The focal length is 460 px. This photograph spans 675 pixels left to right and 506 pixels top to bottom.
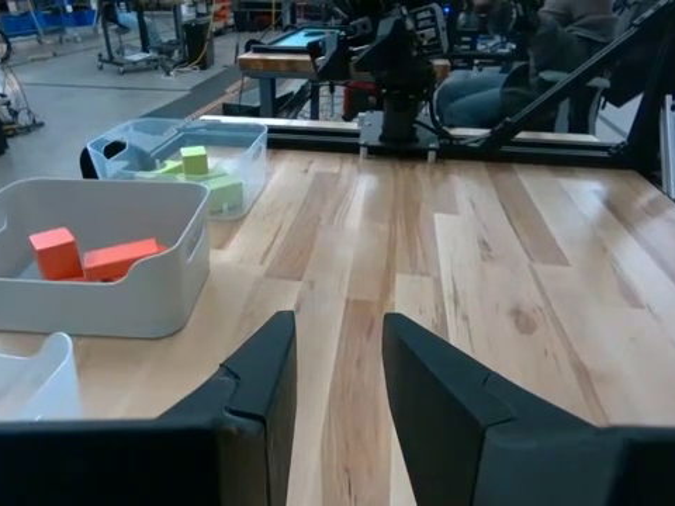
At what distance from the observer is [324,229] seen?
1.696 ft

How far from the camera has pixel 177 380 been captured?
12.47 inches

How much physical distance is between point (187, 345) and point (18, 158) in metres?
3.19

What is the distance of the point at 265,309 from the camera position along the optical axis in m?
0.39

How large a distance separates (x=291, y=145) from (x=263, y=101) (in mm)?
1161

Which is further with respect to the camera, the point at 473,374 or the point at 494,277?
the point at 494,277

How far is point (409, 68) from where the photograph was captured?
646mm

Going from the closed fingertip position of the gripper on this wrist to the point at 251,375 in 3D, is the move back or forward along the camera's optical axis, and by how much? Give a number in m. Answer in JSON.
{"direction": "back", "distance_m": 0.037}

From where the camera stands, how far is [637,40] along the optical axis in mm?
649

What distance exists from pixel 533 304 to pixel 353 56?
0.38 metres

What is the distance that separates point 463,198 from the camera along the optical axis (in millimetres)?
601

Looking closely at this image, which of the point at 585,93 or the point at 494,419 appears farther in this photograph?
the point at 585,93

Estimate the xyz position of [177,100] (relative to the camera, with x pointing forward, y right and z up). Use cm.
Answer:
(382.8, -137.1, 130.7)

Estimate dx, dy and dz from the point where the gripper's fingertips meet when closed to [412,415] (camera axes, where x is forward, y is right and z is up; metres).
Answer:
(-0.025, 0.010, -0.010)

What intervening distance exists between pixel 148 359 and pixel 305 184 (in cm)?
35.7

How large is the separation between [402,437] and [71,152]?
3383mm

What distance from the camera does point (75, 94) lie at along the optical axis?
4.05m

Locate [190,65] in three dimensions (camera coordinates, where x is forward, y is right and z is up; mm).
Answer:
(4636, -1527, 1945)

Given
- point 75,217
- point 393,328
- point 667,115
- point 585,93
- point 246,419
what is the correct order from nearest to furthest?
point 246,419
point 393,328
point 75,217
point 667,115
point 585,93

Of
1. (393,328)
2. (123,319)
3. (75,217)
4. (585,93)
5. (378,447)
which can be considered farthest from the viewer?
(585,93)

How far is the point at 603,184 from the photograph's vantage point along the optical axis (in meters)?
0.66

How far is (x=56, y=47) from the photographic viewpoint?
5053 millimetres

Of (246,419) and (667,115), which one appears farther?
(667,115)

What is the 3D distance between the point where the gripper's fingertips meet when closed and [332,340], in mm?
254

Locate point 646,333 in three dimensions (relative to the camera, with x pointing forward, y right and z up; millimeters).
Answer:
(383, 251, -66)

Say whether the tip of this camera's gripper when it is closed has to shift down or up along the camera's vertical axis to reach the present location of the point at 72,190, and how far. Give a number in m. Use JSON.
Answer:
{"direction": "up", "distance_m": 0.080}

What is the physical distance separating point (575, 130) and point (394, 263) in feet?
1.70
